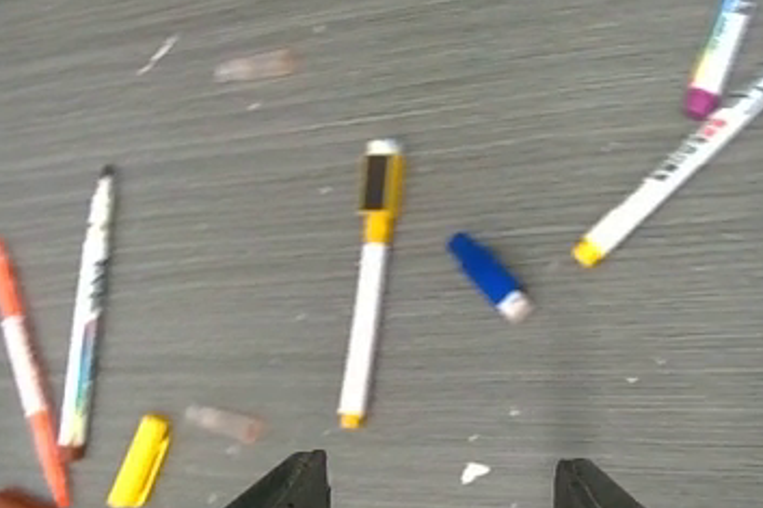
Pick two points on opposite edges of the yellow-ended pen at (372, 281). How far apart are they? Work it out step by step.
True span ≈ 11.2 cm
Opposite edges: (358, 425), (386, 139)
Apparent span = sqrt((386 - 358)^2 + (425 - 139)^2) = 287 px
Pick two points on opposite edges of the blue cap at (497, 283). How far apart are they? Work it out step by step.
True span ≈ 4.2 cm
Opposite edges: (451, 237), (528, 314)
Apparent span = sqrt((528 - 451)^2 + (314 - 237)^2) = 109 px
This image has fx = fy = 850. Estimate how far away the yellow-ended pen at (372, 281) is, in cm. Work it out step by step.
Distance from the camera = focal length * true span / apparent span = 850 * 11.2 / 287 = 33.2 cm
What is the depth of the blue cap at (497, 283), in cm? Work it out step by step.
Distance from the camera = focal length * true span / apparent span = 850 * 4.2 / 109 = 32.8 cm
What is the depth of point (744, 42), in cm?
29.5
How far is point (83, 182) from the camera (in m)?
0.395
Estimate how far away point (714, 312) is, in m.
0.293
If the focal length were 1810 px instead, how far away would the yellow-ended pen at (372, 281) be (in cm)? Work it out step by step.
Distance from the camera = focal length * true span / apparent span = 1810 * 11.2 / 287 = 70.6 cm
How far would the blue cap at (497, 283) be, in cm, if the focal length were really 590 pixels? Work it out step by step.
Distance from the camera = focal length * true span / apparent span = 590 * 4.2 / 109 = 22.7 cm
